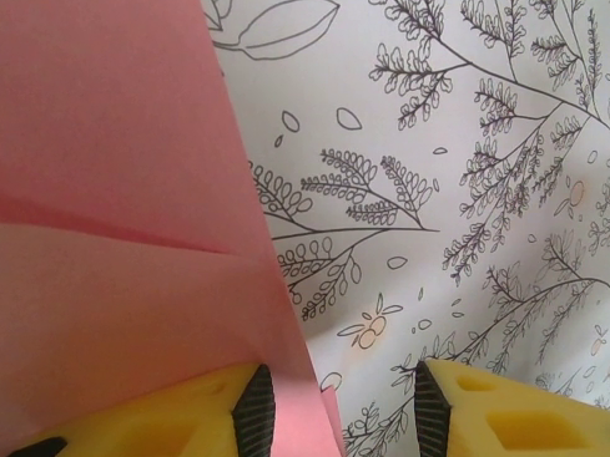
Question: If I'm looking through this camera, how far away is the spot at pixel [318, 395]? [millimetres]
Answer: 104 millimetres.

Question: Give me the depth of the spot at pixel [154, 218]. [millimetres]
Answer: 70 millimetres.

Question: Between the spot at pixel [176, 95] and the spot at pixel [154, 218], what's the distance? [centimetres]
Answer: 1.8 centimetres.

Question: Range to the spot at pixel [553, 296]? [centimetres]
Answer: 16.8 centimetres.

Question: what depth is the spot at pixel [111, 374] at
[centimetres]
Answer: 7.2 centimetres.

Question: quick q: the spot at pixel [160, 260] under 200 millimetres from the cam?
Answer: Yes.

